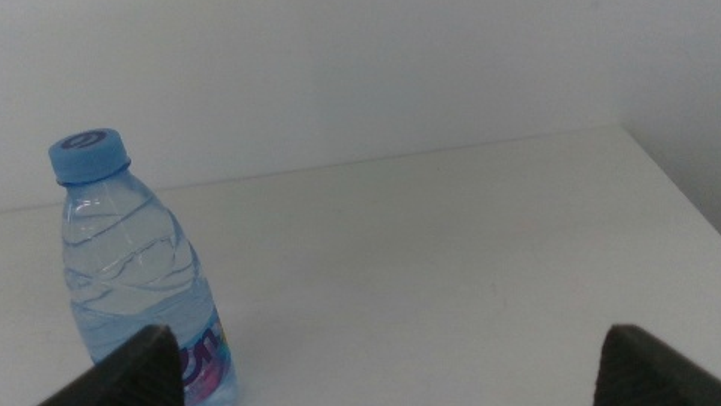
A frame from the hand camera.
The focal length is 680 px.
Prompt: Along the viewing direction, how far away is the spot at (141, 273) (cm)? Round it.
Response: 31

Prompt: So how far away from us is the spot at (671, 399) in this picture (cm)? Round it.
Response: 9

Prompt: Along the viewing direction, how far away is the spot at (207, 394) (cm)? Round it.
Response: 35

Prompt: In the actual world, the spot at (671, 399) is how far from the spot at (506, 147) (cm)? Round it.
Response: 56

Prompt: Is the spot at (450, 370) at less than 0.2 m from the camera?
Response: no

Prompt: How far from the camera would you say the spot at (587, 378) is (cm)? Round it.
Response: 36

